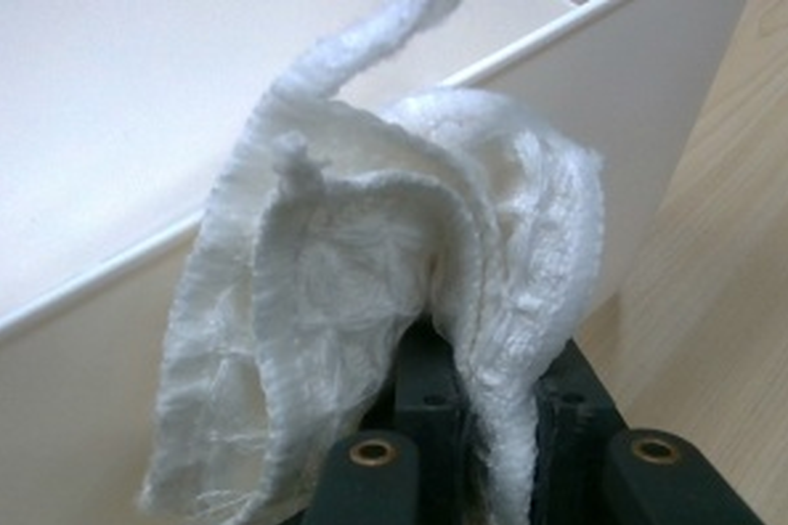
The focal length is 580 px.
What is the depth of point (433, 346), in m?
0.093
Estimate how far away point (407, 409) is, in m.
0.078
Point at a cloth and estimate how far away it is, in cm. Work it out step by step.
Pixel: (375, 266)
Endpoints: (168, 318), (579, 318)
Size in pixels = 579 - 168 = 411 px
Actual size: about 6.1 cm
Distance = focal length * actual size / size in pixels = 580 * 6.1 / 411 = 8.6 cm
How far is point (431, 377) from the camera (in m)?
0.085
